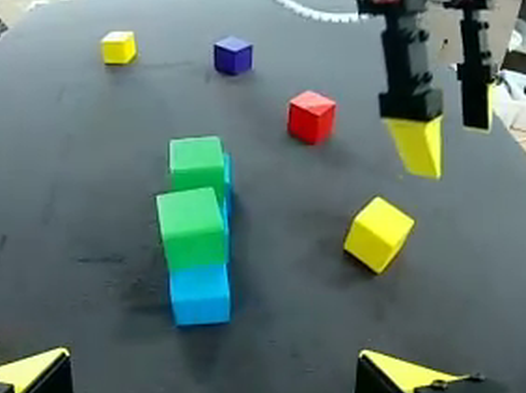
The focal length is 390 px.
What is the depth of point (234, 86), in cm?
39.4
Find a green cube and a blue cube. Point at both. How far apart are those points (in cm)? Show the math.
Green cube: pixel (187, 215), depth ≈ 19.7 cm
Blue cube: pixel (200, 289), depth ≈ 20.2 cm
Difference across the image ≈ 3.9 cm
Depth difference = 20.2 - 19.7 = 0.5 cm
Total distance = √(difference across the image² + depth difference²) = √(3.9² + 0.5²) = 3.9 cm
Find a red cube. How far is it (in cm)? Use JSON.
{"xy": [312, 112], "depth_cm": 30.7}
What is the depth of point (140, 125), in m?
0.351
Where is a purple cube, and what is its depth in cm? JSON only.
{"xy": [234, 54], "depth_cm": 39.1}
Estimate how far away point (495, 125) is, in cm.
35.5
